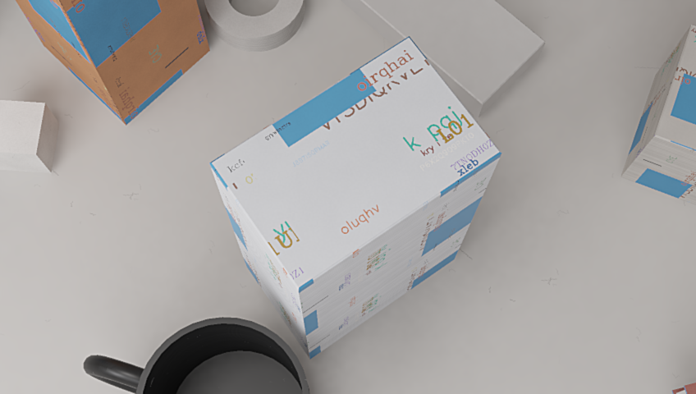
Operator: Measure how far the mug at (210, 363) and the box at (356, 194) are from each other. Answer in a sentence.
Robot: The mug at (210, 363) and the box at (356, 194) are 7.5 in apart.
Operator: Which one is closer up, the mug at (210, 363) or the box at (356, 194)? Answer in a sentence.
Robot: For the mug at (210, 363) versus the box at (356, 194), closer to the camera is the box.
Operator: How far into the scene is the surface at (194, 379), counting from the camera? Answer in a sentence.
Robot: The depth at the surface at (194, 379) is 21.1 in.
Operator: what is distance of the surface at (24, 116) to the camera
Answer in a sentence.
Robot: Seen from the camera, the surface at (24, 116) lies at a depth of 21.7 in.
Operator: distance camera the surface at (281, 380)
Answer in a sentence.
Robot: The distance from the camera to the surface at (281, 380) is 21.1 in.
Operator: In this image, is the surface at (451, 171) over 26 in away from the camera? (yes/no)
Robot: No
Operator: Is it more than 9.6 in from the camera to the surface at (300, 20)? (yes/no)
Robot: Yes
